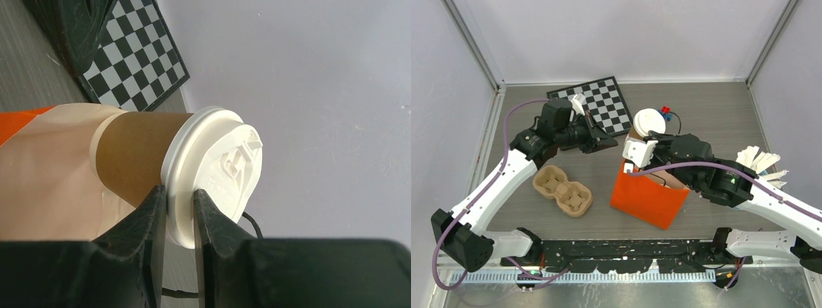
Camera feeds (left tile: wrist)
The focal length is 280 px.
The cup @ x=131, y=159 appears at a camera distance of 16.6 cm.
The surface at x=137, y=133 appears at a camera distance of 17.1 cm.
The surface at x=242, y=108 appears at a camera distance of 69.8 cm.
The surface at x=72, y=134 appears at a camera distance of 20.2 cm.
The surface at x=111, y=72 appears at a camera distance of 51.5 cm.
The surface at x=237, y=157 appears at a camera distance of 16.6 cm.
